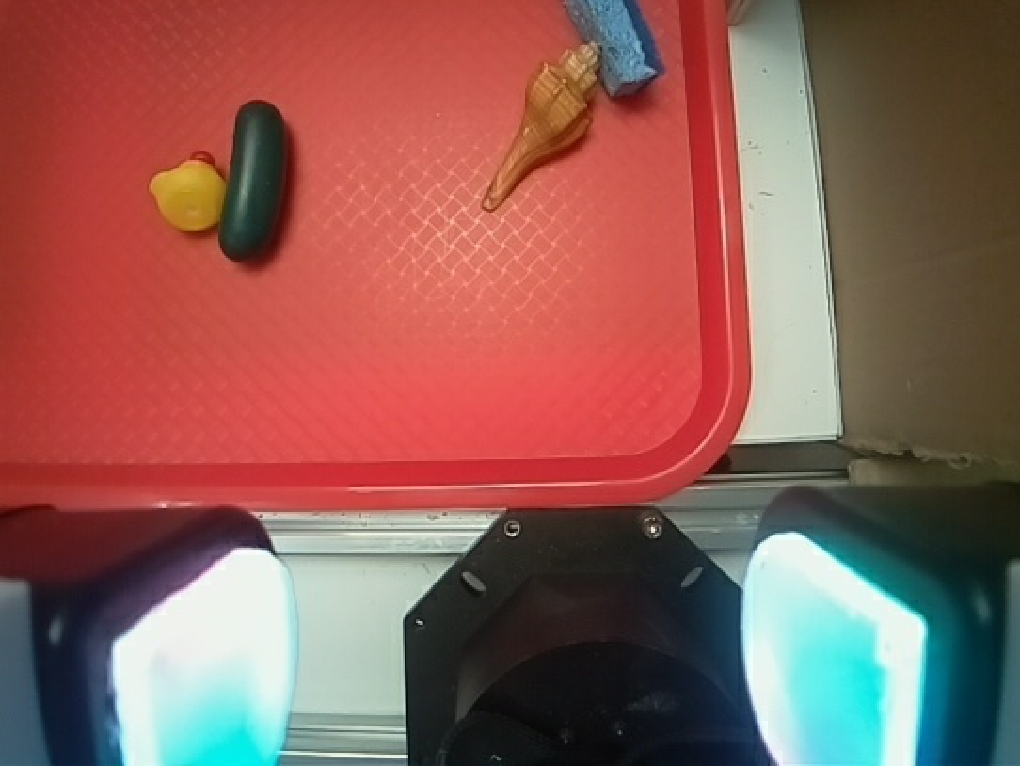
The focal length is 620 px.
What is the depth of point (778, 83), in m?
0.30
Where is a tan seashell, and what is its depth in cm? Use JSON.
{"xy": [542, 132], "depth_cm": 28.9}
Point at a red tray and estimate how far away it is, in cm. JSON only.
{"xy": [413, 354], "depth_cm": 29.3}
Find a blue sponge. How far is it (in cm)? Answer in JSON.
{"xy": [608, 23], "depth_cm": 28.2}
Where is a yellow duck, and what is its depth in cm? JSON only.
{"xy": [187, 194], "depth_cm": 28.3}
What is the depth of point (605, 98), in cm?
29.9
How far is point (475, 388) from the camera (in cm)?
29.2
